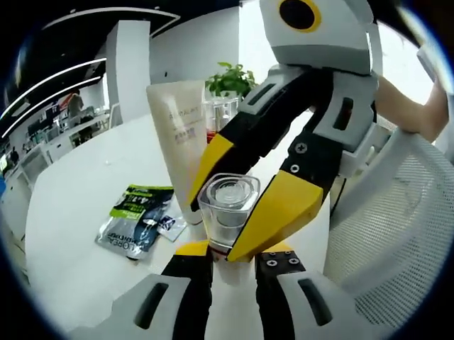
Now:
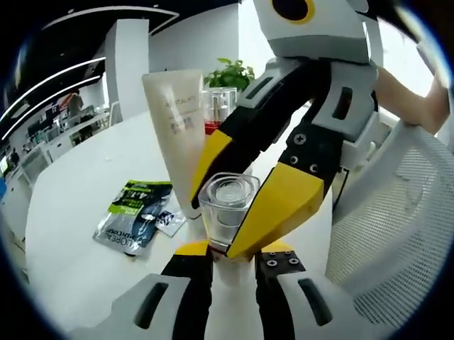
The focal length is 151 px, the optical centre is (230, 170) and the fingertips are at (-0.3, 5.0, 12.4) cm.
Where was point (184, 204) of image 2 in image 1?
[184, 208]
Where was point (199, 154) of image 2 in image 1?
[201, 160]
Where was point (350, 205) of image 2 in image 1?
[348, 208]
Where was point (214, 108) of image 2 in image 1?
[216, 117]
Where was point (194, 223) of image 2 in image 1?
[196, 228]
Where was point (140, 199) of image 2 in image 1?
[141, 204]
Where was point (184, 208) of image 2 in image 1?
[184, 212]
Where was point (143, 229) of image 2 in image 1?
[145, 233]
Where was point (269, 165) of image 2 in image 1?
[270, 172]
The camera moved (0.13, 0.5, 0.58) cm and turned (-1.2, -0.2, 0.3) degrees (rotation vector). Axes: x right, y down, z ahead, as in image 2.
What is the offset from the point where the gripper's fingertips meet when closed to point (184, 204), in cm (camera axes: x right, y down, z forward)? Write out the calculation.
Match in image 1: (184, 208)
Lens distortion: small
Corrected for the turn = (184, 208) rotated by (1.2, 0.2, -0.3) degrees = (185, 205)
Shift in x = 185 - 184 = 1 px, too small to triangulate
Estimated depth ~ 15.6 cm
Right of the camera ~ -5.0 cm
Down from the camera ~ 3.7 cm
From the fingertips = (right, down, depth) - fingertips = (-5.0, 3.7, 15.6) - (-0.3, 5.0, 12.4) = (-4.7, -1.3, 3.2) cm
If I closed now, would that point be between the fingertips? no
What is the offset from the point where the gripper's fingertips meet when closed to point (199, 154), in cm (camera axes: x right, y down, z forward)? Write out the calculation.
Match in image 1: (201, 160)
Lens distortion: small
Corrected for the turn = (201, 160) rotated by (1.2, 0.2, -0.3) degrees = (201, 157)
Shift in y = 157 - 154 = 3 px, too small to triangulate
Estimated depth ~ 13.9 cm
Right of the camera = (x - centre x) * depth / focal length = (199 - 230) * 13.9 / 151 = -2.9 cm
Down from the camera = (y - centre y) * depth / focal length = (154 - 170) * 13.9 / 151 = -1.5 cm
From the fingertips = (right, down, depth) - fingertips = (-2.9, -1.5, 13.9) - (-0.3, 5.0, 12.4) = (-2.6, -6.5, 1.5) cm
If I closed now, would that point be between the fingertips? no
